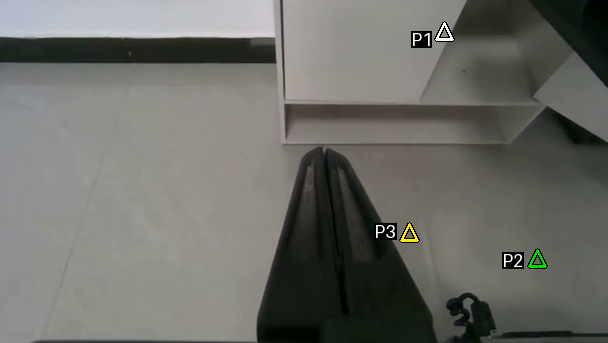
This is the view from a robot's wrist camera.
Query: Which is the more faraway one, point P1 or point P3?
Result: Point P3.
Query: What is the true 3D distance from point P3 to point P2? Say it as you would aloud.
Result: Twenty-one centimetres.
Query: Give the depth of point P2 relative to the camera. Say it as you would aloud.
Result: Fifty-five centimetres.
